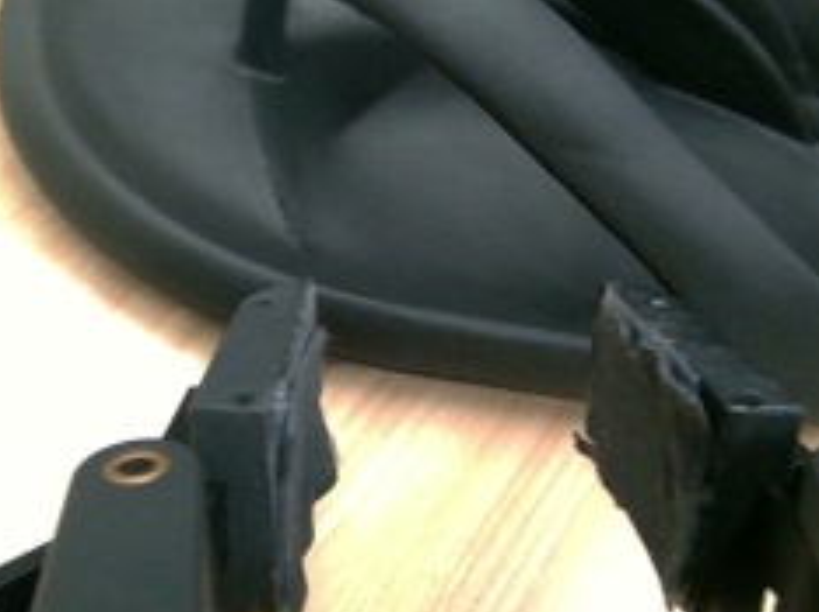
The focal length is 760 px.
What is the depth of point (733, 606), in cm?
8.3
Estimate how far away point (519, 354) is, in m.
0.167
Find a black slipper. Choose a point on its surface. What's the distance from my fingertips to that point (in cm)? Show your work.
Where the fingertips would meet: at (449, 345), depth ≈ 11.2 cm
Black slipper: at (414, 152), depth ≈ 18.3 cm
Forward = object depth − fingertip depth = 18.3 − 11.2 = 7.1 cm
Right of the fingertips ≈ -0.2 cm
Down from the fingertips ≈ -4.5 cm
Total distance = √(forward² + right² + down²) = √(7.1² + (-0.2)² + (-4.5)²) = 8.4 cm
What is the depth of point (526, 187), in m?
0.184
